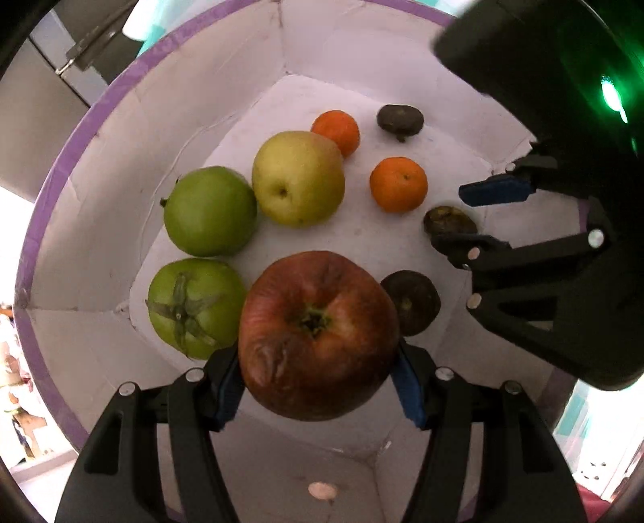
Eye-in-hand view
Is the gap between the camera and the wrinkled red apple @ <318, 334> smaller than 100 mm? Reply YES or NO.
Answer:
YES
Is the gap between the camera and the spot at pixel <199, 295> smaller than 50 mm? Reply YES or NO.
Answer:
NO
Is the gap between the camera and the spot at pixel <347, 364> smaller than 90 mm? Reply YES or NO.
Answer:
YES
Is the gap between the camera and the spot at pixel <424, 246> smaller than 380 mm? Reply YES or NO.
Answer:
YES
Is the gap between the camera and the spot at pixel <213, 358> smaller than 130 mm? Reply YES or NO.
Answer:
YES
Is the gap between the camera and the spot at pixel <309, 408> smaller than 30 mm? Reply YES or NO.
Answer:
NO
